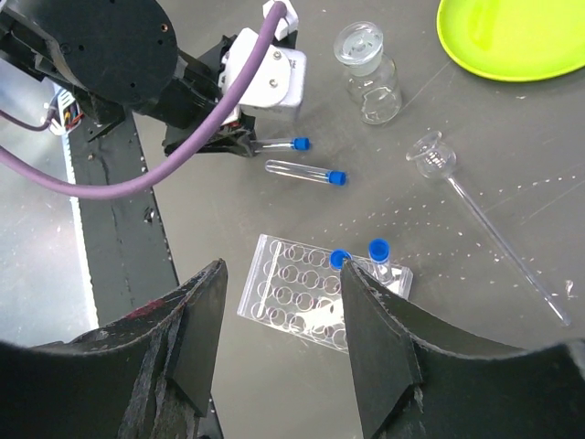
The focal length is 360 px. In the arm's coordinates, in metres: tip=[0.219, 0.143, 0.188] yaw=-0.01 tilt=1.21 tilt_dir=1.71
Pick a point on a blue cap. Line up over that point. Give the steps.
Blue cap: at (378, 249)
Going straight down, the gripper lands at: (361, 306)
Error right in the image ≈ 0.029 m
Error up in the image ≈ 0.028 m
Image right, in the arm's axes = (cos(yaw), sin(yaw)) = (cos(-0.01), sin(-0.01)) = (1.000, -0.010)
Image up, in the arm's axes = (-sin(yaw), cos(yaw)) = (0.010, 1.000)
Move = error right · image right + error up · image up = 0.029 · (1.000, -0.010) + 0.028 · (0.010, 1.000) = (0.029, 0.028) m
Target = tip + move = (0.219, 0.143) + (0.029, 0.028) = (0.248, 0.171) m
Distance to move = √(0.029² + 0.028²) = 0.040 m
Already lined up (within 0.02 m)? 0.040 ≥ 0.02, so no
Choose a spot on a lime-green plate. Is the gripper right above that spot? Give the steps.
Lime-green plate: at (503, 40)
Going straight down, the gripper lands at: (361, 306)
Error right in the image ≈ 0.142 m
Error up in the image ≈ 0.225 m
Image right, in the arm's axes = (cos(yaw), sin(yaw)) = (cos(-0.01), sin(-0.01)) = (1.000, -0.010)
Image up, in the arm's axes = (-sin(yaw), cos(yaw)) = (0.010, 1.000)
Move = error right · image right + error up · image up = 0.142 · (1.000, -0.010) + 0.225 · (0.010, 1.000) = (0.144, 0.224) m
Target = tip + move = (0.219, 0.143) + (0.144, 0.224) = (0.363, 0.367) m
Distance to move = √(0.144² + 0.224²) = 0.266 m
Lined up (within 0.02 m)? 0.266 ≥ 0.02, so no
